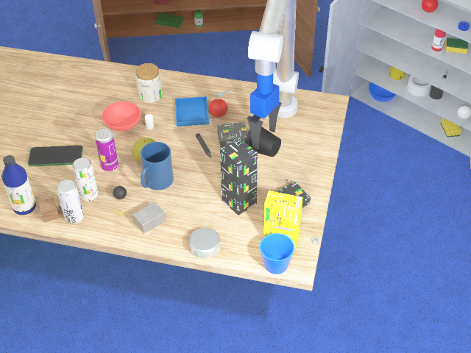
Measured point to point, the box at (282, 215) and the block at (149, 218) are thirty-eight centimetres apart.
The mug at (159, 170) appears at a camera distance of two hundred twelve centimetres.
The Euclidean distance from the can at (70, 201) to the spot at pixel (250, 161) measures fifty centimetres.
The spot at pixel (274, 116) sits two hundred five centimetres from the camera.
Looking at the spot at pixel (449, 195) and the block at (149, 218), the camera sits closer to the block at (149, 218).
